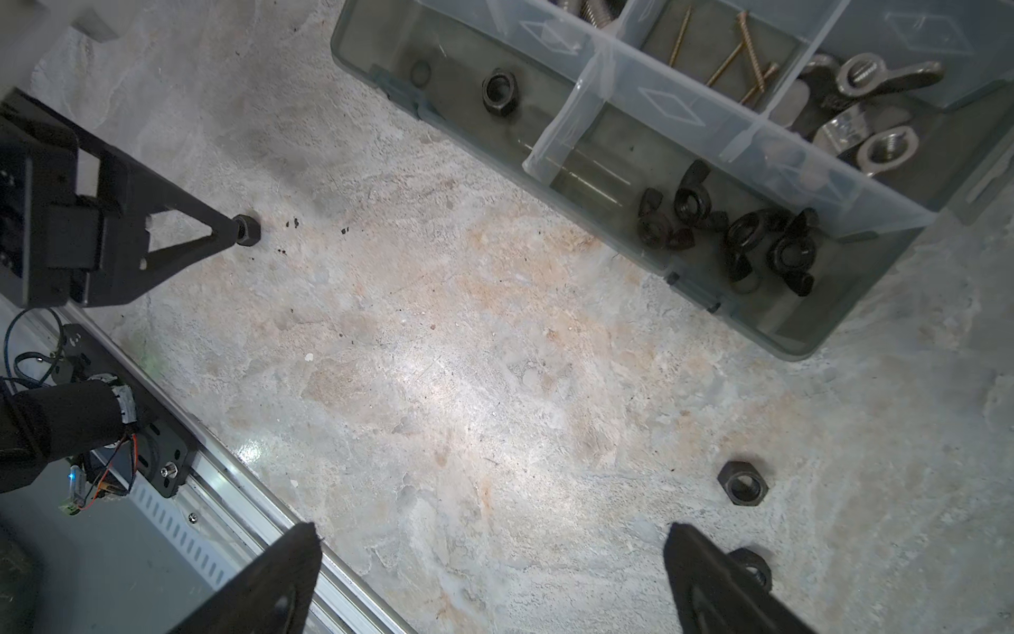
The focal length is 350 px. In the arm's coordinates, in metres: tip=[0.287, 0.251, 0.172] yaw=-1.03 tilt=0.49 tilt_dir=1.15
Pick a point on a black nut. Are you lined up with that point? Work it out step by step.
Black nut: at (741, 481)
Where the gripper would land: (553, 403)
Offset right in the picture ≈ 0.112 m
Offset up in the picture ≈ -0.036 m
Picture right, in the arm's axes = (cos(yaw), sin(yaw)) = (cos(-1.03), sin(-1.03)) = (0.515, -0.857)
Picture up, in the arm's axes = (-sin(yaw), cos(yaw)) = (0.857, 0.515)
Move = offset right * picture right + offset up * picture up = 0.112 * (0.515, -0.857) + (-0.036) * (0.857, 0.515) = (0.027, -0.115) m
Target = tip + move = (0.287, 0.251) + (0.027, -0.115) = (0.314, 0.136) m
Distance to move = sqrt(0.027^2 + (-0.115)^2) = 0.118 m
Lined up (within 0.02 m)? 0.118 >= 0.02, so no
